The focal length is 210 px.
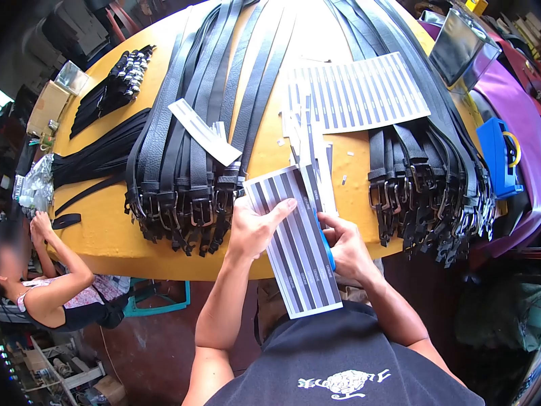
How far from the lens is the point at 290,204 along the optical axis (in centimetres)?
28.4

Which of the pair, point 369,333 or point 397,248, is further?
point 397,248

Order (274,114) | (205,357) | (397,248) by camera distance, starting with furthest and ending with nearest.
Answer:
(274,114) → (397,248) → (205,357)

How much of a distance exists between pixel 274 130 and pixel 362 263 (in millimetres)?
327

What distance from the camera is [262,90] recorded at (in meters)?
0.466

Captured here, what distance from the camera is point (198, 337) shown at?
0.302 meters

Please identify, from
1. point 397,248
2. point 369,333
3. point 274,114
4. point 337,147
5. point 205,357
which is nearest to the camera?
point 205,357

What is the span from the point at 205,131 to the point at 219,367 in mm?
465

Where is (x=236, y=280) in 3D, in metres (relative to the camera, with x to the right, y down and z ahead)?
(-0.050, 0.111, 0.285)

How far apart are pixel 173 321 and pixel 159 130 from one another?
152.2cm

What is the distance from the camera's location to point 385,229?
1.146 ft

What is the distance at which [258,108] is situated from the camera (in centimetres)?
45.9

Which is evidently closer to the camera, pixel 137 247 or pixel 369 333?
pixel 369 333

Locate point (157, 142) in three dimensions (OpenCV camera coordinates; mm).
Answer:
(-261, -139, 416)

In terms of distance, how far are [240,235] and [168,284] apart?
52.71 inches

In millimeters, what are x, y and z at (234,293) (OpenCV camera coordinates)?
(-57, 138, 295)

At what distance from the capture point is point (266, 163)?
431 millimetres

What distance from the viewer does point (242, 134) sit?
0.450 metres

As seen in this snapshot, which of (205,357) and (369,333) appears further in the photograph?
(369,333)

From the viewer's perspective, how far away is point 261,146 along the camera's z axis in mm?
443

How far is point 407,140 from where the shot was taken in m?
0.323

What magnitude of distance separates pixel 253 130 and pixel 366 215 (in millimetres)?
303

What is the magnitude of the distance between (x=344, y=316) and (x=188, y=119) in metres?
0.564
